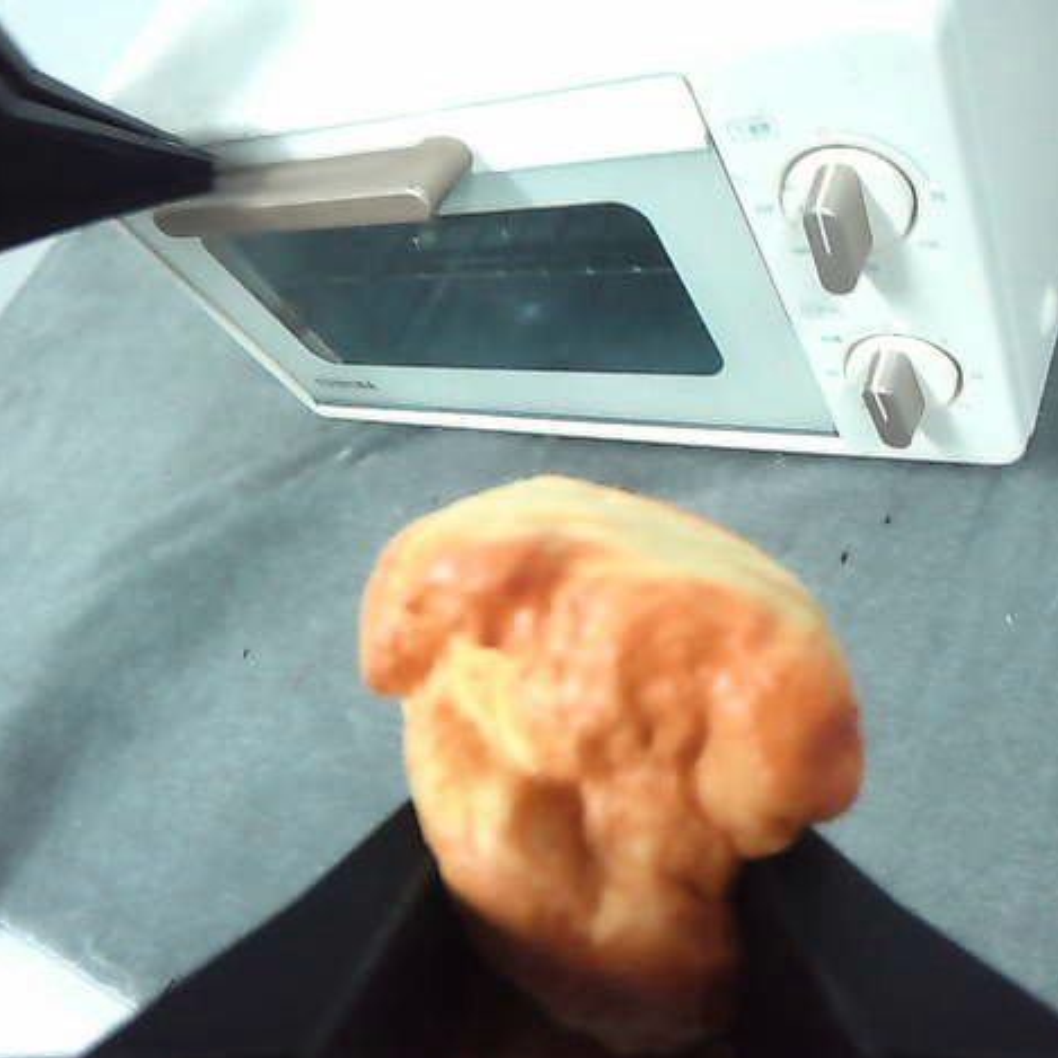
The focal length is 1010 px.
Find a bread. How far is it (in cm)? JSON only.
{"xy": [626, 689], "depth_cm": 8.3}
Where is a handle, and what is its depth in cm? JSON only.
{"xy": [380, 186], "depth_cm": 31.8}
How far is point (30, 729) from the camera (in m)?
0.560
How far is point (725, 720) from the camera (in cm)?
8.4
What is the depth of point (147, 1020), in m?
0.070
